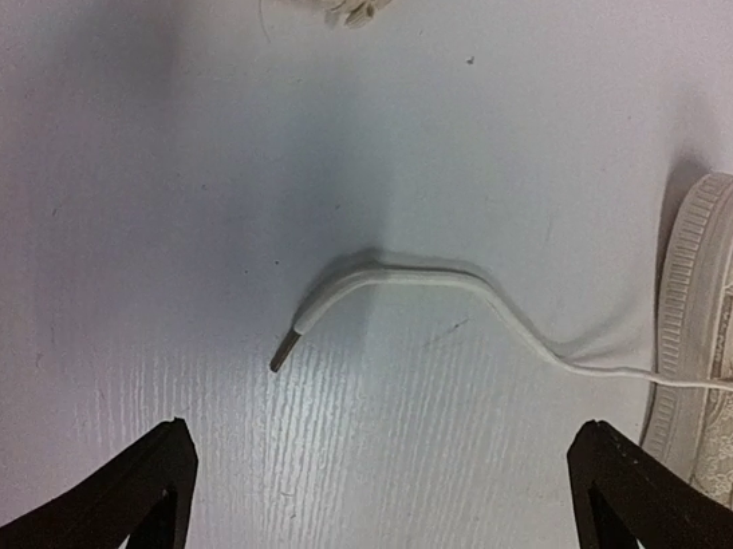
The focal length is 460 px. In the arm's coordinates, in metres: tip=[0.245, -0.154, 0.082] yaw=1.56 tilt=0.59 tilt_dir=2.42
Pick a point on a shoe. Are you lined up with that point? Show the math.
Shoe: at (701, 431)
Spot straight below the gripper: (303, 351)
Gap right in the image ≈ 0.213 m
Gap up in the image ≈ -0.076 m
Image right, in the arm's axes = (cos(yaw), sin(yaw)) = (cos(1.56), sin(1.56)) = (0.011, 1.000)
Image up, in the arm's axes = (-sin(yaw), cos(yaw)) = (-1.000, 0.011)
Move = gap right × image right + gap up × image up = 0.213 × (0.011, 1.000) + (-0.076) × (-1.000, 0.011) = (0.078, 0.212) m
Goal = tip + move = (0.245, -0.154) + (0.078, 0.212) = (0.323, 0.058) m
Distance to move = √(0.078² + 0.212²) = 0.226 m
Lined up (within 0.02 m)? 0.226 ≥ 0.02, so no
